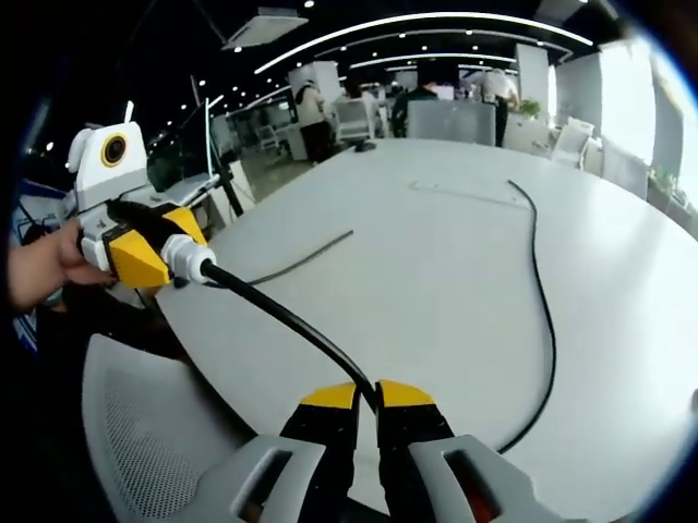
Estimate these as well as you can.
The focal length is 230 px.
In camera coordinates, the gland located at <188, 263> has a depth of 8.8 centimeters.
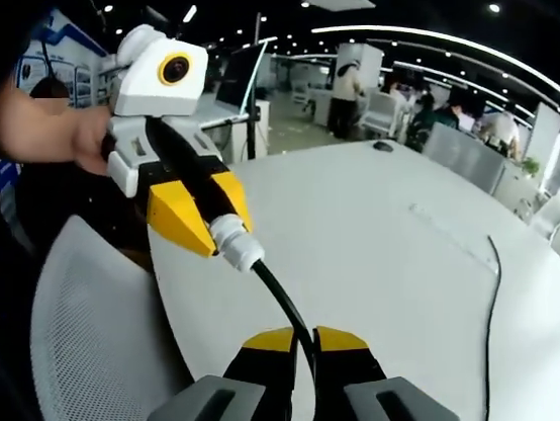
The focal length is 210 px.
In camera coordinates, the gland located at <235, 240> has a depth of 10.5 centimeters.
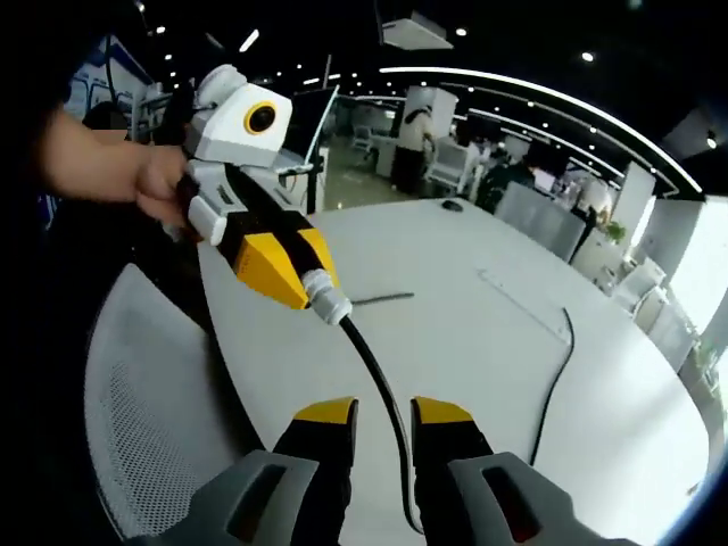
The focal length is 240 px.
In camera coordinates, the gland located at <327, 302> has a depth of 12.4 centimeters.
